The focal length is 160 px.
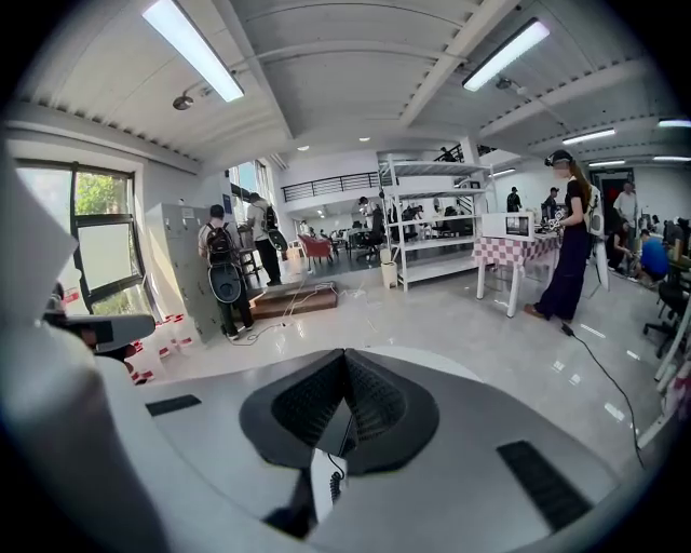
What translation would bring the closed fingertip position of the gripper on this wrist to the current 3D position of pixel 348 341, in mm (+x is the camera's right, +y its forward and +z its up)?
(14, 1408, -615)

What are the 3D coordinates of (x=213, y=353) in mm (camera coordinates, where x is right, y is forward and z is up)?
(-1567, 1469, -941)

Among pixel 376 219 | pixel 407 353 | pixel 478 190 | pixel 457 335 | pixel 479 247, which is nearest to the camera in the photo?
pixel 407 353

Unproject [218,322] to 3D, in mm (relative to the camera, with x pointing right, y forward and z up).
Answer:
(-1904, 1987, -728)

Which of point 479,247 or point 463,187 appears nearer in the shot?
point 479,247

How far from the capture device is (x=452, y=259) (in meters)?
2.84

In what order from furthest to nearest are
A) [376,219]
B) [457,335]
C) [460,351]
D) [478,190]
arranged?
[376,219]
[478,190]
[457,335]
[460,351]

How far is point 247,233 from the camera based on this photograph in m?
3.71

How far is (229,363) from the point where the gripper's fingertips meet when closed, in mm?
1920

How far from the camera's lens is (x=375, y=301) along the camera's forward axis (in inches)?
88.01

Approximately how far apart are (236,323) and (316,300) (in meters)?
1.33

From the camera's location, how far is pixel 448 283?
2352 mm

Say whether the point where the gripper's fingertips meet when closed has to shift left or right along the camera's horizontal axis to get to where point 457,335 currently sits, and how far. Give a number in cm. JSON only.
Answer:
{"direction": "right", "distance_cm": 100.1}

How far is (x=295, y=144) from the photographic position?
87.89 inches

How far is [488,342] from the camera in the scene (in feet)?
3.45

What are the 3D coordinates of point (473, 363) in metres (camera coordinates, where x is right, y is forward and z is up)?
(0.921, 0.926, -0.661)

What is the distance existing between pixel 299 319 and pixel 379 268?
1606 millimetres

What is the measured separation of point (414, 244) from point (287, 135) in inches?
103.98

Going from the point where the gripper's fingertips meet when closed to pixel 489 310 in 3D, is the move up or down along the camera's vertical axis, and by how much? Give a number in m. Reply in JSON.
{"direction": "down", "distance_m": 0.360}

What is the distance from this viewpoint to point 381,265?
8.745 feet

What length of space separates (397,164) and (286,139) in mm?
1842

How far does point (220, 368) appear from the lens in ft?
4.08

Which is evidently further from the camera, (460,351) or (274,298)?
(274,298)

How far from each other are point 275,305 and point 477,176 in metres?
4.41

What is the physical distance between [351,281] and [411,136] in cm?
290.6

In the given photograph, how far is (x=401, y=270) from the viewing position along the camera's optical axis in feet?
8.95

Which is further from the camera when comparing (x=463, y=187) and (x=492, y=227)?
(x=463, y=187)
